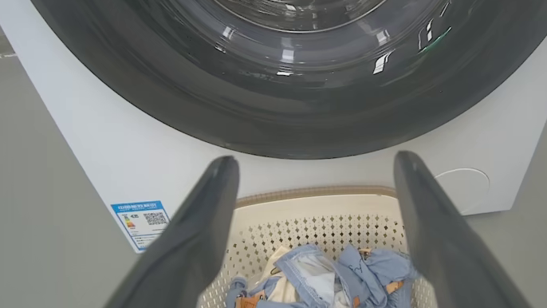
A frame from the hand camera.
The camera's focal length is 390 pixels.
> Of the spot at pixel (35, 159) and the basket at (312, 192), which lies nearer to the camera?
the basket at (312, 192)
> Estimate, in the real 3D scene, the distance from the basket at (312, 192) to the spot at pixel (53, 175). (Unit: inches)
21.2 inches
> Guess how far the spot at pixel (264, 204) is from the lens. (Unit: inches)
21.1 inches
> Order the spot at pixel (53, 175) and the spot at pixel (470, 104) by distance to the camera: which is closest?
the spot at pixel (470, 104)
